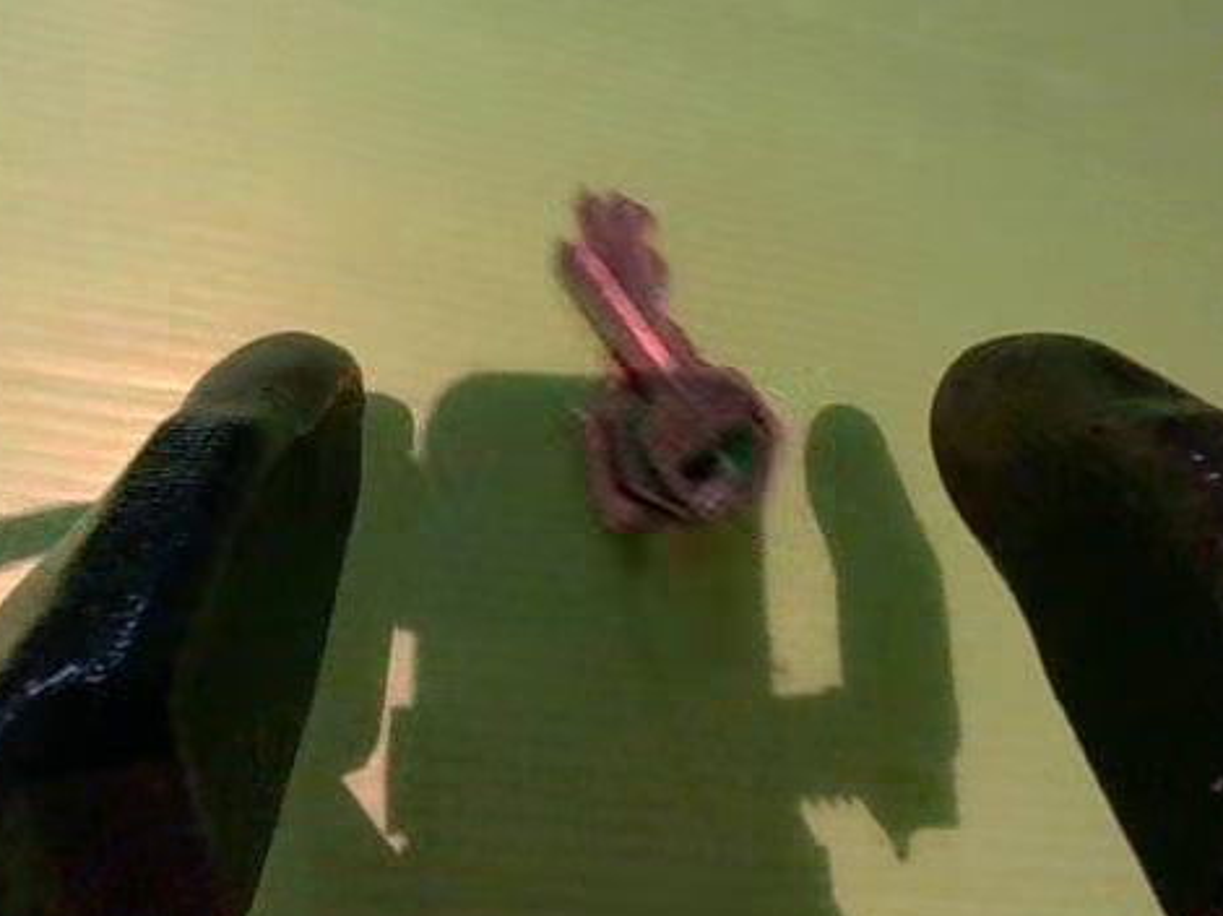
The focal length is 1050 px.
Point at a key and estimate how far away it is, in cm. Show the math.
Location: (680, 430)
Edge pixels: (646, 209), (693, 523)
Size in the image = sqrt((693 - 646)**2 + (523 - 209)**2) = 317 px
Real size ~ 4.5 cm
Depth = focal length * real size / size in the image = 1050 * 4.5 / 317 = 14.9 cm
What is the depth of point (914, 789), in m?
0.133
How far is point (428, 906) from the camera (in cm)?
11.6
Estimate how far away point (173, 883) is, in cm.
6.4
